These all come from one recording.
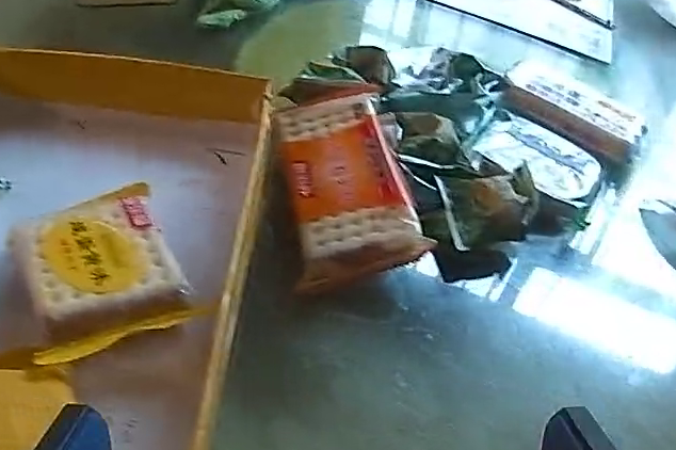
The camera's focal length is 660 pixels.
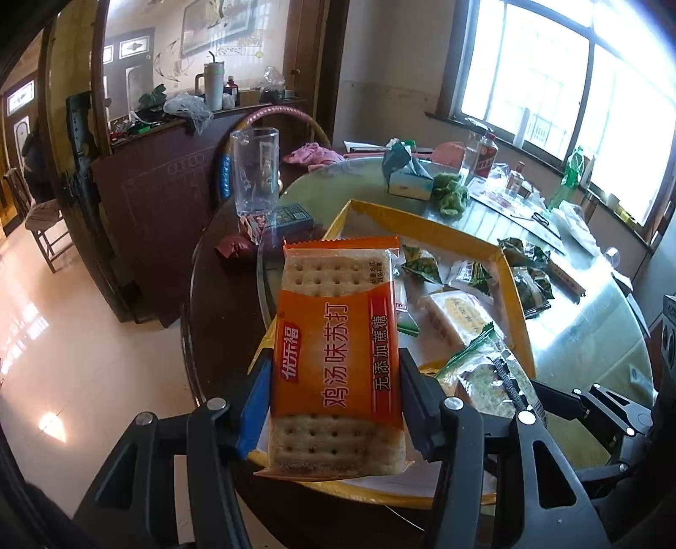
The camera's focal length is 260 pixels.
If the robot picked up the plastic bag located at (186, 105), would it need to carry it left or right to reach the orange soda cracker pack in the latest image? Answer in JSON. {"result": "right"}
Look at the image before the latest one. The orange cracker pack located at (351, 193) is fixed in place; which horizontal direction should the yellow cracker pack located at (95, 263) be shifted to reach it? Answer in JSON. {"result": "right"}
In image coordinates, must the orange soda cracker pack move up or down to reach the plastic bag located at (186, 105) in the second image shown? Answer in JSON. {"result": "up"}
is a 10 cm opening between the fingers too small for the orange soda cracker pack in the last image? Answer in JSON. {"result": false}
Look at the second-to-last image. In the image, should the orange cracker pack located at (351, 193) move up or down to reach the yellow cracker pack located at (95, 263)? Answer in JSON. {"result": "down"}
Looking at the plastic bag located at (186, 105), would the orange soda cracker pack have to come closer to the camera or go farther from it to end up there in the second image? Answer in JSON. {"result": "farther"}
